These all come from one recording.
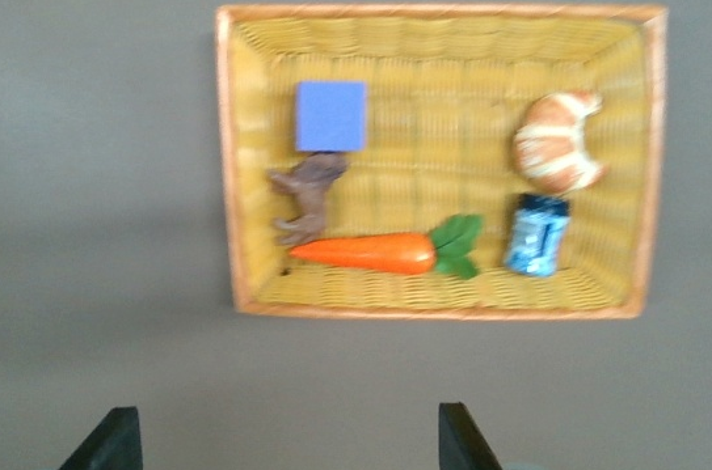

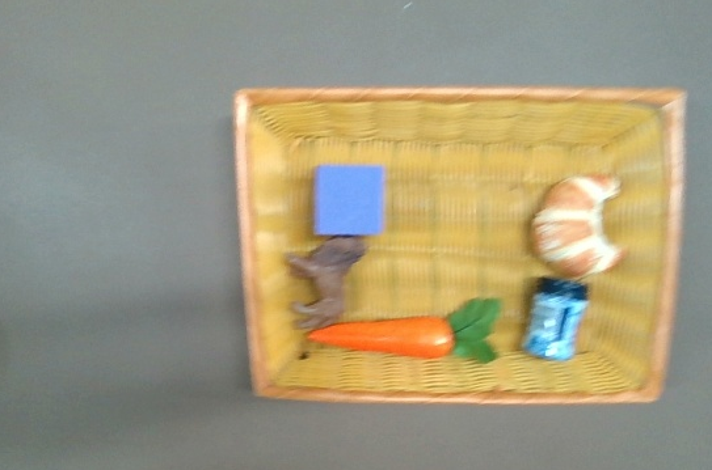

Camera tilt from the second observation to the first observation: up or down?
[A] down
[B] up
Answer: A
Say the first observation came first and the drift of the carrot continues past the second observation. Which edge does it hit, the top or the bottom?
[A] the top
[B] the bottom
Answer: B
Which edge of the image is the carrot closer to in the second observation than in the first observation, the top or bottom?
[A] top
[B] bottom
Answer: B
